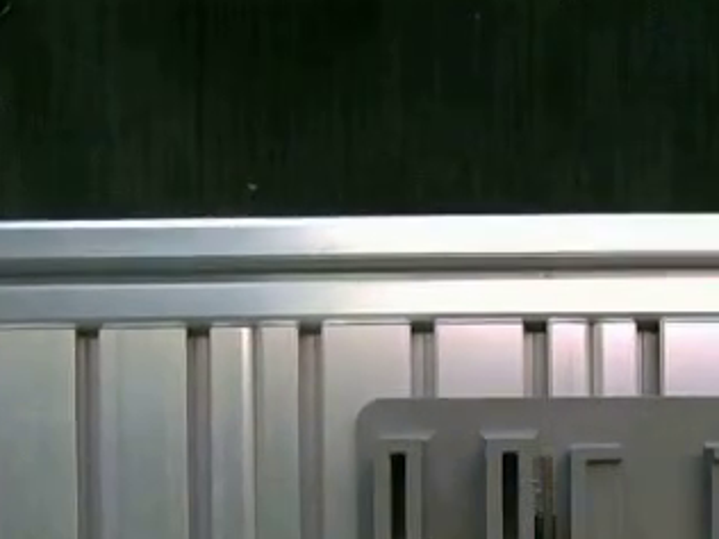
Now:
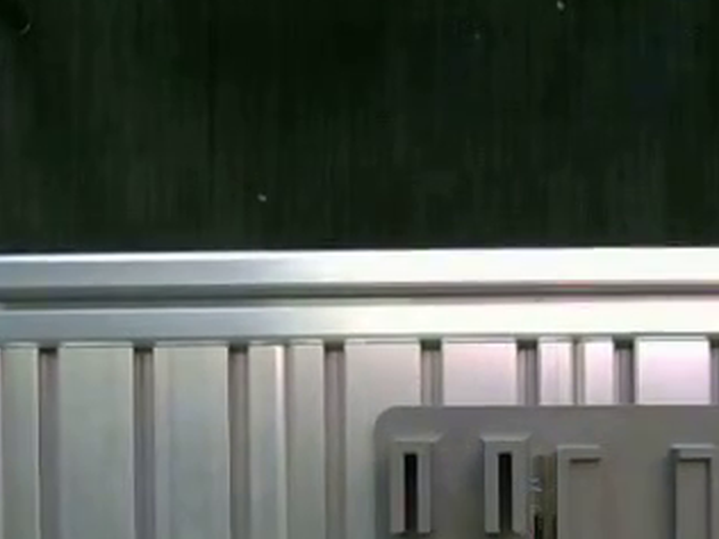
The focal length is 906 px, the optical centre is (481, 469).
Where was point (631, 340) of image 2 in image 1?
[656, 321]
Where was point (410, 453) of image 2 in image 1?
[398, 453]
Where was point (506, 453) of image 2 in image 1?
[511, 453]
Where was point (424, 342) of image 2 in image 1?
[415, 323]
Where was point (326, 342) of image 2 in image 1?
[301, 323]
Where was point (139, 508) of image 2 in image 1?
[83, 517]
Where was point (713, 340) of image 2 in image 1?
out of view
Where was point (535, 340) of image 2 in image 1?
[545, 321]
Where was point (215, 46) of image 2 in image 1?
[202, 27]
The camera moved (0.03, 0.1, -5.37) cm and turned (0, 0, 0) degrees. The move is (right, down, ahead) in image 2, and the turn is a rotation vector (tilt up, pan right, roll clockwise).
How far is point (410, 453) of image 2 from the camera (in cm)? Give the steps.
Same point in image 1: (398, 453)
Lens distortion: small
Corrected for the turn = (398, 453) rotated by (0, 0, 0) degrees = (398, 453)
Parallax in x = 398 − 410 = -12 px
Pixels from centre = 398 − 481 = -83 px
Depth = (focal length × move right − pixels from centre × move ahead) ÷ parallax = (906 × 0.03 − (-83) × (-5.37)) ÷ (-12) = (27.18 − 445.71) ÷ (-12) = -418.53 ÷ (-12) = 34.9 cm
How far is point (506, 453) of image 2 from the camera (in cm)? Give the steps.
Same point in image 1: (511, 453)
Lens distortion: small
Corrected for the turn = (511, 453) rotated by (0, 0, 0) degrees = (511, 453)
Parallax in x = 511 − 506 = 5 px, too small to triangulate
Depth by eye ≈ 34.9 cm
